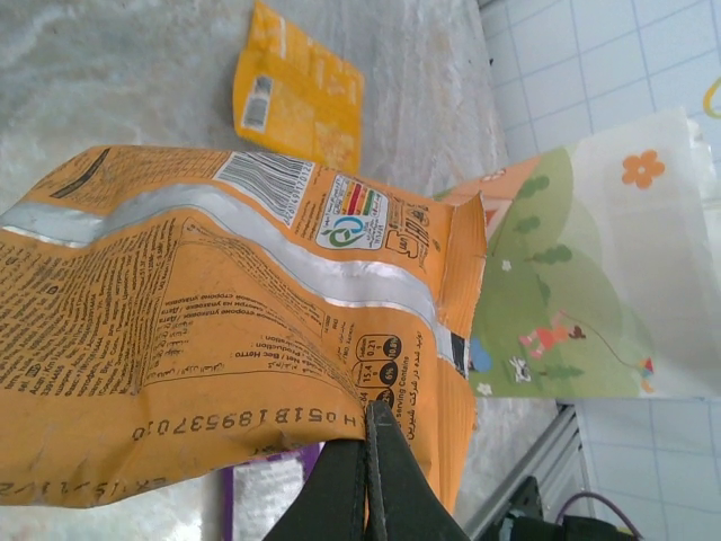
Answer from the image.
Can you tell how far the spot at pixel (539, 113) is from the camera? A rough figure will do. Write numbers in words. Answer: Twenty-nine inches
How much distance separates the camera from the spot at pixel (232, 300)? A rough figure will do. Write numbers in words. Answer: Four inches
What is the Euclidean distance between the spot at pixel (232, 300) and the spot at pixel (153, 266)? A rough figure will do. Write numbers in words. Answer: One inch
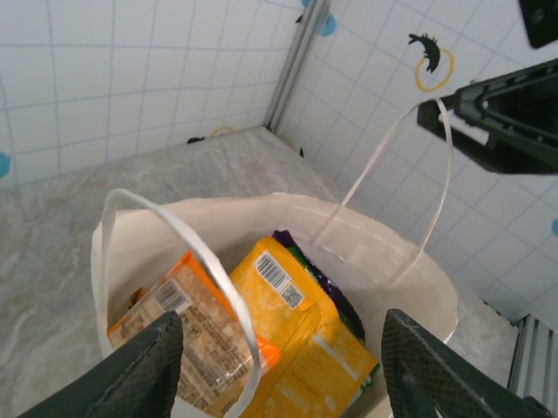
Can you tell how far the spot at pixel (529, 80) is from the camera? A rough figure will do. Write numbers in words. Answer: Seven inches
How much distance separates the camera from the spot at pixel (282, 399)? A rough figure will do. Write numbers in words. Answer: Nine inches
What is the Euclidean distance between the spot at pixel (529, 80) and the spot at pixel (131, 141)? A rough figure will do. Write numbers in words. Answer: Twenty-four inches
